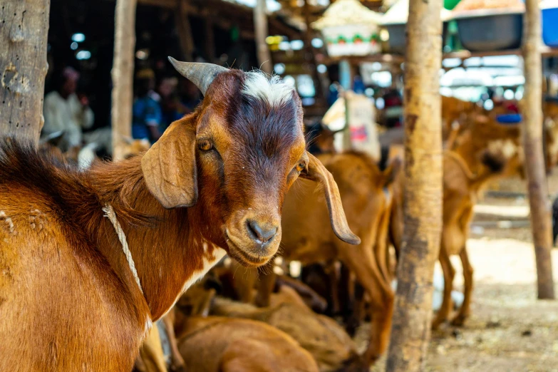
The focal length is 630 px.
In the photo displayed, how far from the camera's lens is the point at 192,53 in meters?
11.7

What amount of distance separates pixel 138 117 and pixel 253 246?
850cm

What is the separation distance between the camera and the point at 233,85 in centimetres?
240

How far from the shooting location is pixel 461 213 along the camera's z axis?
6586 mm

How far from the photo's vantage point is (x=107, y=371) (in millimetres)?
2168

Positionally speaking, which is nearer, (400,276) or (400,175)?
(400,276)

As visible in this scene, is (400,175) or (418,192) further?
(400,175)

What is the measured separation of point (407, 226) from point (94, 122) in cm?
914

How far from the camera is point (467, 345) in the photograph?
5.71 m

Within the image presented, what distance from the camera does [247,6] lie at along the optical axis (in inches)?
492

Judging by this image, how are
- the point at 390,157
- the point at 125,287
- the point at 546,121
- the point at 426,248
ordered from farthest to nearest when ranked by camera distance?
the point at 546,121 → the point at 390,157 → the point at 426,248 → the point at 125,287

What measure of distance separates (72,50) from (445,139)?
24.8ft

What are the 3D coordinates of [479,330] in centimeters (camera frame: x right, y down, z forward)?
(193, 139, 607)

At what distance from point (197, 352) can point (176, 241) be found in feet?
6.83

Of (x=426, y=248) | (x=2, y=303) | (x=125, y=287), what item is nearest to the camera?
(x=2, y=303)

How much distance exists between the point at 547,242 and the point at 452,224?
3.73 ft

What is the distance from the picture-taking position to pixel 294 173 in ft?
8.21

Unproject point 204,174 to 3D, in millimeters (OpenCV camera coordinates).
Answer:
(-277, -43, 2332)

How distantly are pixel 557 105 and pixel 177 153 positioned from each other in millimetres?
14371

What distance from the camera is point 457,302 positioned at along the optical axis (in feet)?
22.4

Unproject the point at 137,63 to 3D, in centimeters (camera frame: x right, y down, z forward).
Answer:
(-307, -268, 1374)

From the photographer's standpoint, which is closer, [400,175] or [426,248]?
[426,248]

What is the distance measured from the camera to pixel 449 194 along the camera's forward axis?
21.4 ft
